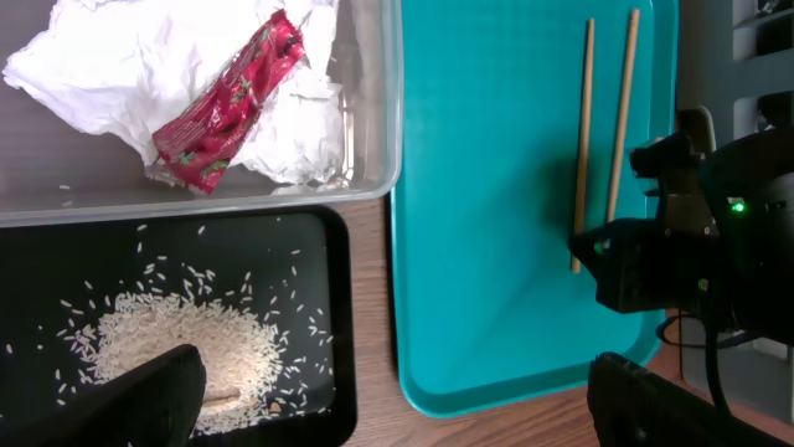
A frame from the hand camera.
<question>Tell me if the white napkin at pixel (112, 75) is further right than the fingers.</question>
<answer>nope</answer>
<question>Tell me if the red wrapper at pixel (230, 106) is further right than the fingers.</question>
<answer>nope</answer>
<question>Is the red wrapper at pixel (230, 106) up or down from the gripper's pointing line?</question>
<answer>up</answer>
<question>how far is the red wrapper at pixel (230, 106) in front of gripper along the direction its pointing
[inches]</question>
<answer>7.3 in</answer>
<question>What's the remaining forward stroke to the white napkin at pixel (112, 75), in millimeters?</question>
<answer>199 mm</answer>
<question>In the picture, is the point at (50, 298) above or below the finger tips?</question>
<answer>above</answer>
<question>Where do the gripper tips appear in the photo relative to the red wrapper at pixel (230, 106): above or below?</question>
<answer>below</answer>
